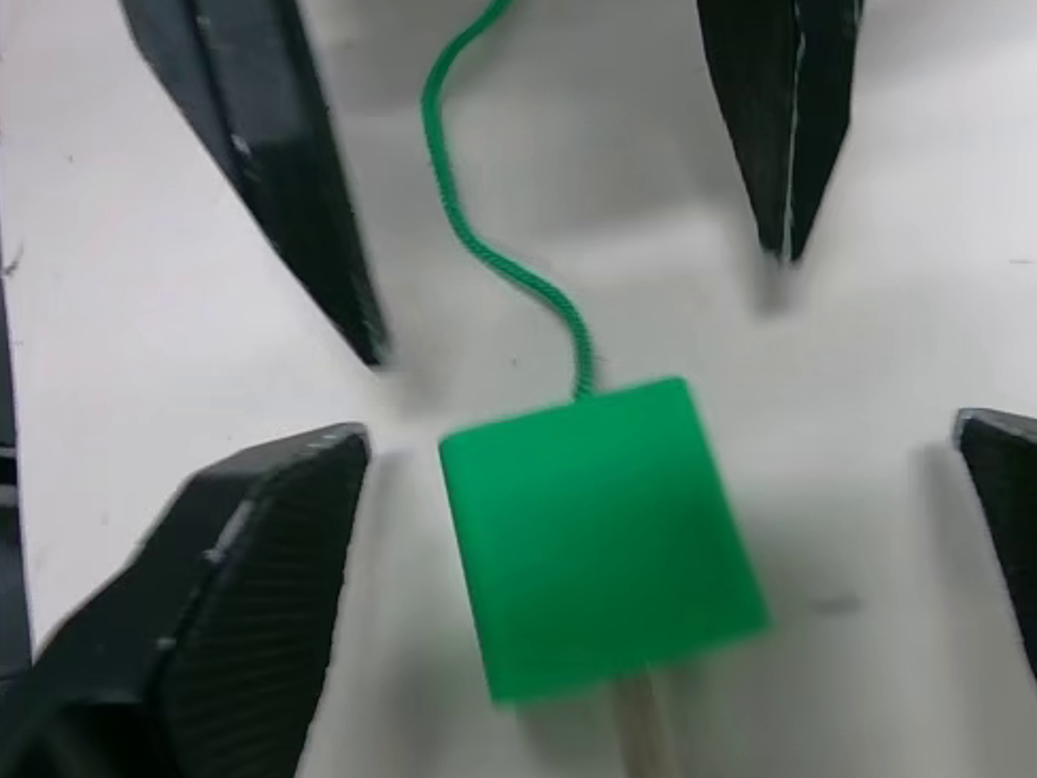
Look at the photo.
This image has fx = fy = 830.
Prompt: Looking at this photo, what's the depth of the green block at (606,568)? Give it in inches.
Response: Looking through the camera, the green block at (606,568) is about 3.3 in away.

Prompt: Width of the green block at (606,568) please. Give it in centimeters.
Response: The breadth of the green block at (606,568) is about 2.8 cm.

